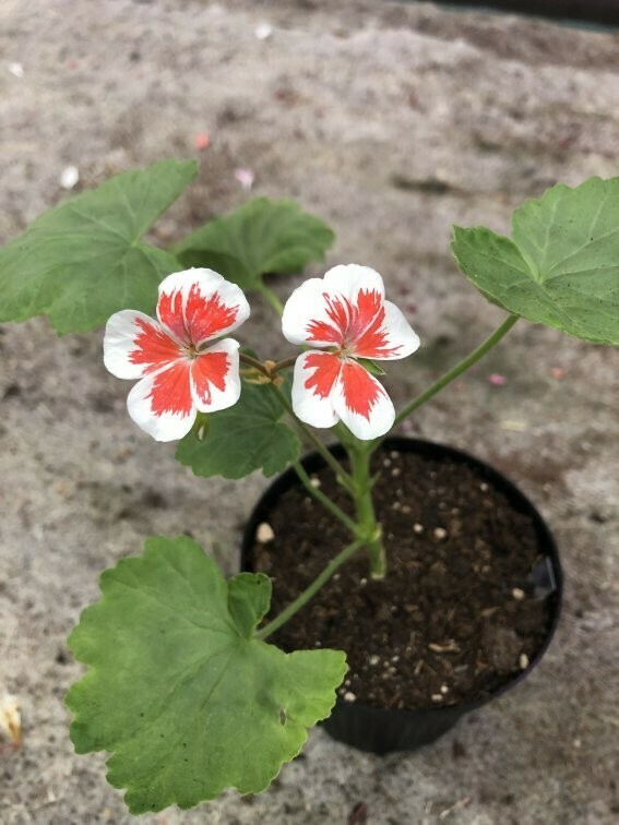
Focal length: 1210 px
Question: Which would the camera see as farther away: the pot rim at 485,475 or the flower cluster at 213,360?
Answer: the pot rim

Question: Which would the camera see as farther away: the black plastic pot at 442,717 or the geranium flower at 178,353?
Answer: the black plastic pot

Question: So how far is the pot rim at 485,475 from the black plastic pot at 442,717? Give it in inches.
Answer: 3.7 in

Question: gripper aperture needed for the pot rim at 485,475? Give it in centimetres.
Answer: 10.9 cm

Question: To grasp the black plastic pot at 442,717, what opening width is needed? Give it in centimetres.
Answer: 10.6 cm

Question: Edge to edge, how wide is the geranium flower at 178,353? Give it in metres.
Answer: 0.042 m

